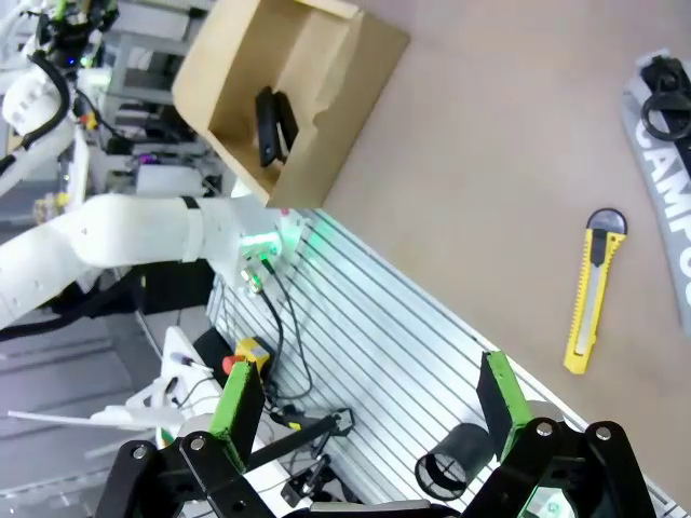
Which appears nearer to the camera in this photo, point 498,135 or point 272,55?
point 498,135

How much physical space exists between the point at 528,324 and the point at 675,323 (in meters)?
0.146

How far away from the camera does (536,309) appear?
1.103ft

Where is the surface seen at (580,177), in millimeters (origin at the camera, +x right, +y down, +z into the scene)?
(203, -78, 292)

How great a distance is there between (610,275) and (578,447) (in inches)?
10.30

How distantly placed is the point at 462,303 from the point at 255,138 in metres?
0.335

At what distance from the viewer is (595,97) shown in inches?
10.54

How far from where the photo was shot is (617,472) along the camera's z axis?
0.242 feet

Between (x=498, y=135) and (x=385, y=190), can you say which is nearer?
(x=498, y=135)

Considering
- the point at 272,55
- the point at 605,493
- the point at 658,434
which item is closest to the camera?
the point at 605,493

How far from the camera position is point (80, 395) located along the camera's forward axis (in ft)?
7.491

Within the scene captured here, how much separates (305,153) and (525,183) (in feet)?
0.722

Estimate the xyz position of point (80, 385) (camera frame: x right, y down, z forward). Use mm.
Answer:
(-1947, 871, 2333)

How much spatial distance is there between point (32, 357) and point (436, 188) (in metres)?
3.194

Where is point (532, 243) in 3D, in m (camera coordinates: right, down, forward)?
(0.170, -0.022, 0.329)

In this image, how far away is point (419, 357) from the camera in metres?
0.583

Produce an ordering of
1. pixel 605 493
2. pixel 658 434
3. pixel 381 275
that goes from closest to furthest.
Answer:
pixel 605 493, pixel 658 434, pixel 381 275

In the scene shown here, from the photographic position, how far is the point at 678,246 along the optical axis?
0.246m

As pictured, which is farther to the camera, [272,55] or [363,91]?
[272,55]

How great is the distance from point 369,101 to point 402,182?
96mm

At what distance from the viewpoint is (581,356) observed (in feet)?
1.018

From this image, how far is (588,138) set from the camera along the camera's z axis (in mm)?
281

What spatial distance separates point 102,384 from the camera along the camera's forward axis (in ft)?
7.944
